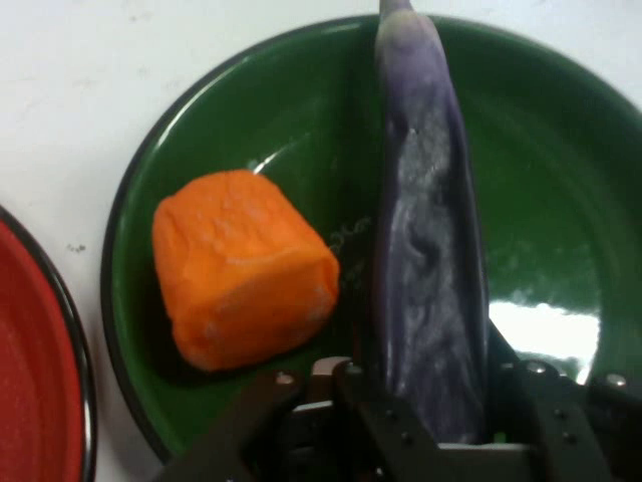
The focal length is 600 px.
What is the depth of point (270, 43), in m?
0.249
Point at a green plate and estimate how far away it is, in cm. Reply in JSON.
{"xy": [288, 110], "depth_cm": 26.6}
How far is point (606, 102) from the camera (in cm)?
25.2
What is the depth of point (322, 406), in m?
0.134
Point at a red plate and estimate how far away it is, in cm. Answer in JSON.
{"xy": [47, 402], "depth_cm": 20.4}
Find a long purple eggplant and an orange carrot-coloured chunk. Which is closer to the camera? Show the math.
Long purple eggplant: at (431, 300), depth ≈ 16.1 cm
Orange carrot-coloured chunk: at (248, 275), depth ≈ 18.1 cm
Depths: 16.1 < 18.1
Closer: long purple eggplant
